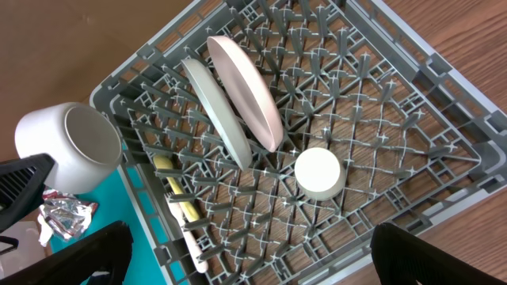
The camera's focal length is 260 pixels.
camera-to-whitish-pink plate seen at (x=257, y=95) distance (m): 0.286
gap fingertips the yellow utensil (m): 0.439
